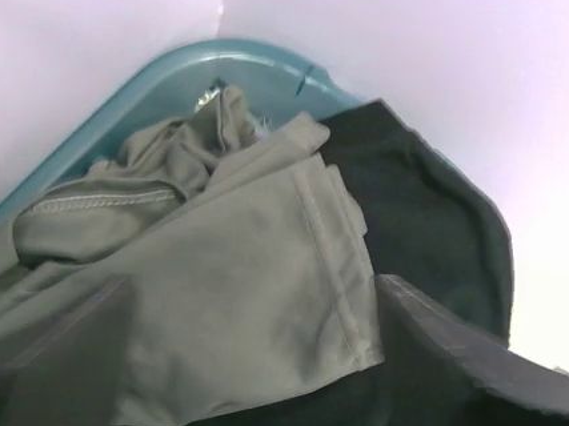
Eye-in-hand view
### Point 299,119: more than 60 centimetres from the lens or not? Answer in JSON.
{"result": false}

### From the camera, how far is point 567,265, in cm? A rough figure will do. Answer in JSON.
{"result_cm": 34}

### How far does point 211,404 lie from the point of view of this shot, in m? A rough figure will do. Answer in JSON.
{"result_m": 0.22}

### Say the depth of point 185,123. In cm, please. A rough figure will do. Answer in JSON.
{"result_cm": 31}

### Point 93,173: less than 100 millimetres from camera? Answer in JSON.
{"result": false}

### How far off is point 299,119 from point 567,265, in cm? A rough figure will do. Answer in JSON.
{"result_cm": 20}

